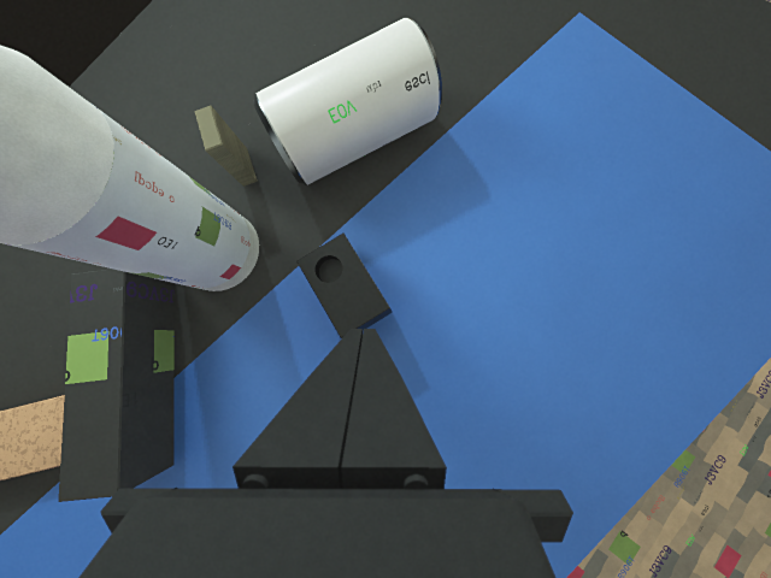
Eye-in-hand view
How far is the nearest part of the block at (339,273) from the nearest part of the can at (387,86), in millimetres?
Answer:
54
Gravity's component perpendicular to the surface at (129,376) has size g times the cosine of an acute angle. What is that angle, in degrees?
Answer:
90
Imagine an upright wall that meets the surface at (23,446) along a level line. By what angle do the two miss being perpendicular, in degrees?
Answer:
0
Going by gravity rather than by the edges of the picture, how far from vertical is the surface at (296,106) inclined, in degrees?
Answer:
75
